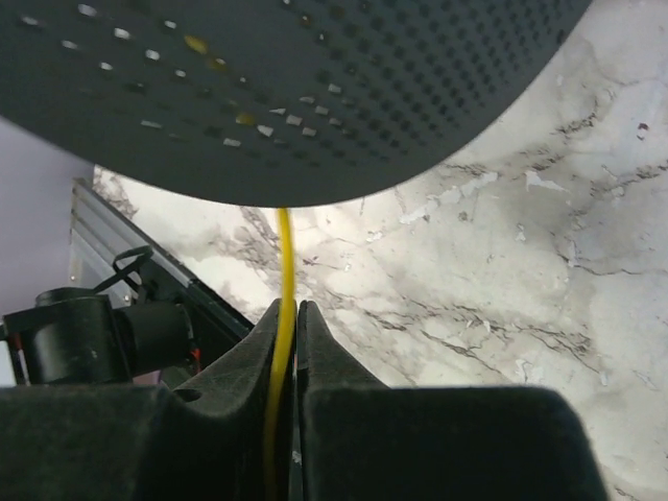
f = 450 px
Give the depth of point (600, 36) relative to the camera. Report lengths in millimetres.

Maybe 194 mm.

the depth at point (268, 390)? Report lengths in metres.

0.082 m.

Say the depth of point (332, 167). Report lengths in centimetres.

I'd say 9.4 cm.

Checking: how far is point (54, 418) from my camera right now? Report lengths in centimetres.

It's 3.2 cm away.

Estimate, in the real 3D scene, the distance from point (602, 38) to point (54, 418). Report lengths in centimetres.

Approximately 23.2 cm.

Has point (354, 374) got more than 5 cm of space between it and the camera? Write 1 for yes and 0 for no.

1

